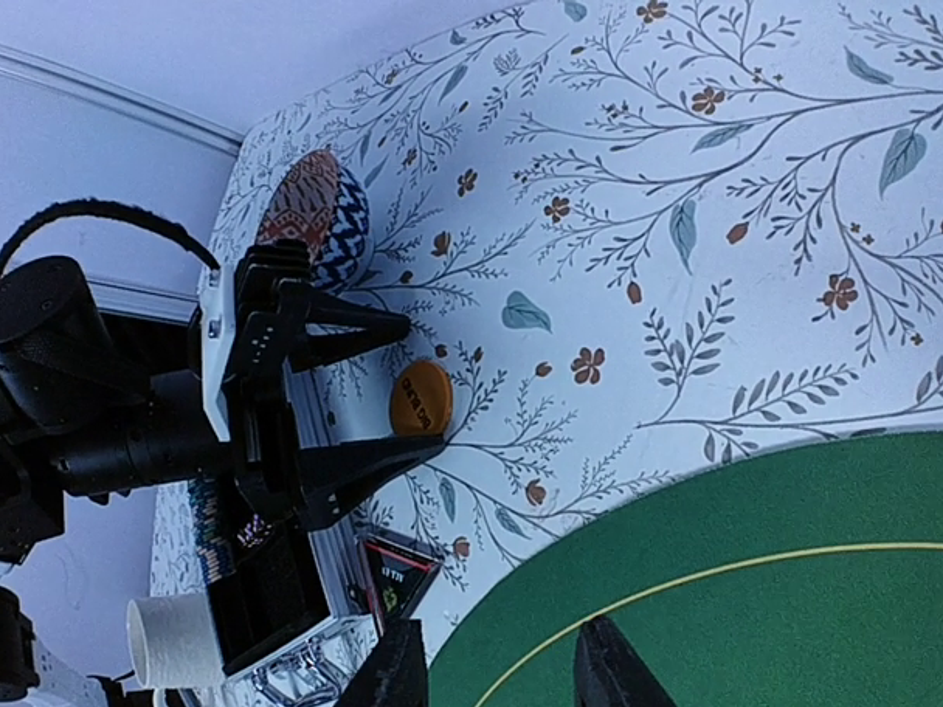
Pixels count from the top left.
The orange disc lies ahead of the gripper tips, along the gripper axis, by 191 mm.
With respect to the gripper tips, the lateral displacement of the orange disc is 38 mm left.
